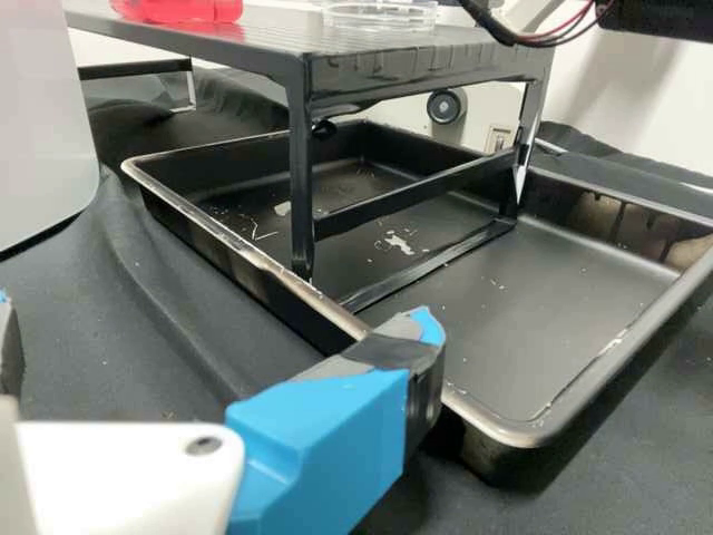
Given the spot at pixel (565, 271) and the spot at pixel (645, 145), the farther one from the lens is the spot at pixel (645, 145).
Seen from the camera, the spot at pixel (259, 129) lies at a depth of 25.6 inches.
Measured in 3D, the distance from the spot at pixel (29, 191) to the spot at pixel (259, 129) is 13.3 inches.
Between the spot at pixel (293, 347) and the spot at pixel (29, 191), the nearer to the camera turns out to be the spot at pixel (293, 347).
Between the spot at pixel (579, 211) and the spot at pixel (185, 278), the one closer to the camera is the spot at pixel (185, 278).
